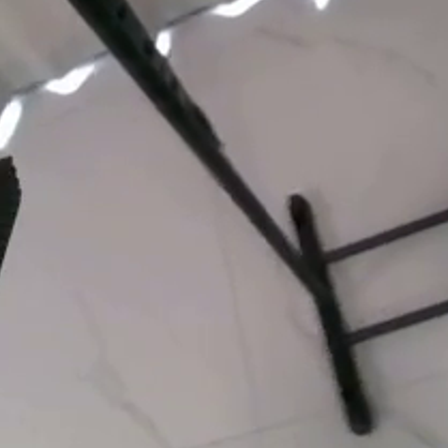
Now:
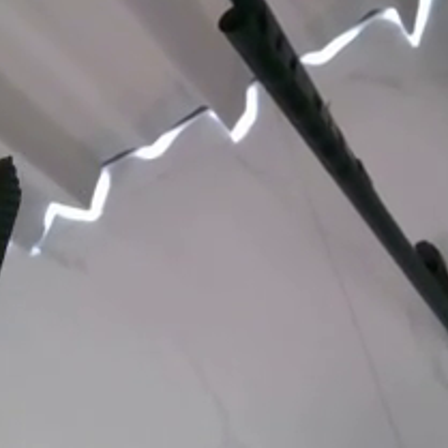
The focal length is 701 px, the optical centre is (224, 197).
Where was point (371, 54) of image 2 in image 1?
[279, 11]
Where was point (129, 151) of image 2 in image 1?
[40, 83]
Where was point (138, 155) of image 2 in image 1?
[50, 89]
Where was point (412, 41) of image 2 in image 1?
[318, 4]
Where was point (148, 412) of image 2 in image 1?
[30, 333]
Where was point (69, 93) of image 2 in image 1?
out of view
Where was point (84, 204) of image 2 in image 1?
out of view
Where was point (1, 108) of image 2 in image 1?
out of view
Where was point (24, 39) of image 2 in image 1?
out of view
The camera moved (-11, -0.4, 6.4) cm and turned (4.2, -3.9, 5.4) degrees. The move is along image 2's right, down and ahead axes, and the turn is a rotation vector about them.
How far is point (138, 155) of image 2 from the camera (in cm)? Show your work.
In image 1: (50, 89)
Lens distortion: small
With the camera's turn undone = (50, 89) rotated by (-4.2, 3.9, -5.4) degrees = (94, 156)
Disparity in x = 94 - 138 = -44 px
Pixels from centre = 94 - 224 = -130 px
Depth = (focal length * move right - pixels from centre * move ahead) / disparity = (701 * (-11) - (-130) * 6.4) / (-44) = (-7711 - (-832)) / (-44) = -6879 / (-44) = 156.3 cm
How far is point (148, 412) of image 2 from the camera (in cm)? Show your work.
In image 1: (30, 333)
Lens distortion: small
With the camera's turn undone = (30, 333) rotated by (-4.2, 3.9, -5.4) degrees = (93, 400)
Disparity in x = 93 - 148 = -55 px
Pixels from centre = 93 - 224 = -131 px
Depth = (focal length * move right - pixels from centre * move ahead) / disparity = (701 * (-11) - (-131) * 6.4) / (-55) = (-7711 - (-838.4)) / (-55) = -6872.6 / (-55) = 125.0 cm
